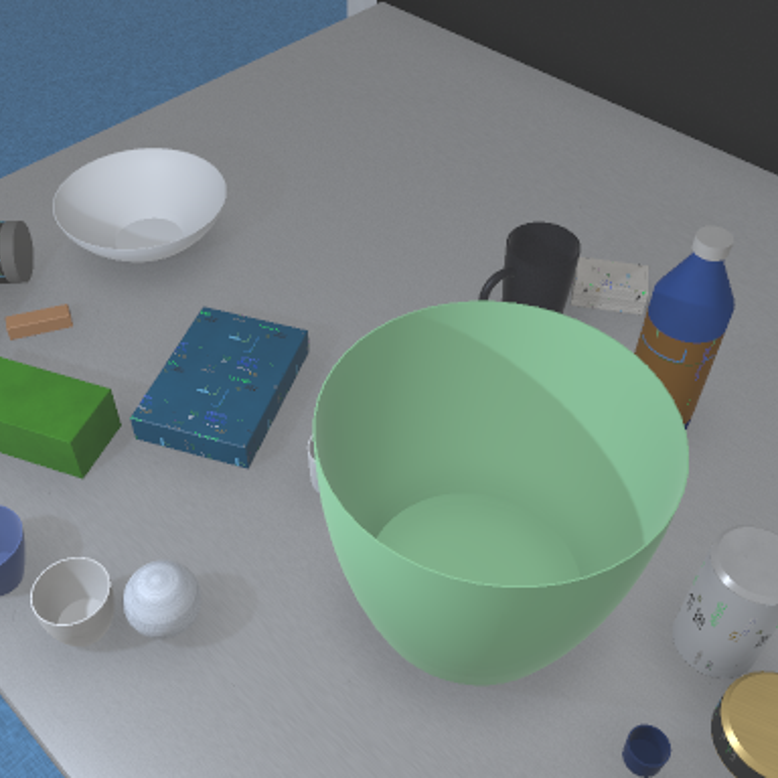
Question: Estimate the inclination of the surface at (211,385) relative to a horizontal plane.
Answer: 0°

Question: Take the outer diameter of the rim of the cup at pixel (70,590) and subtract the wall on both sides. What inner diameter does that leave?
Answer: 0.059 metres

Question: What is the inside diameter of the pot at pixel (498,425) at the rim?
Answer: 0.252 metres

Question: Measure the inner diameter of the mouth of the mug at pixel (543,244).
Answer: 0.071 metres

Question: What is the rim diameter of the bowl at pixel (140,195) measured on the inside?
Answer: 0.194 metres

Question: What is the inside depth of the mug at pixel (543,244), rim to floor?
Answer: 0.091 metres

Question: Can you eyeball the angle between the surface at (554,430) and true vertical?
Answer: 11°

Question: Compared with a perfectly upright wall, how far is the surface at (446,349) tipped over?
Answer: 4°

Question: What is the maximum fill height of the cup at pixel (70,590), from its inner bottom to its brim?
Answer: 0.048 metres

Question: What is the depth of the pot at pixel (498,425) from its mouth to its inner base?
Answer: 0.200 metres

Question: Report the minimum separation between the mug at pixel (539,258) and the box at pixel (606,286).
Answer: 0.010 metres

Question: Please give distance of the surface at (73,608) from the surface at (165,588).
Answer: 0.102 metres

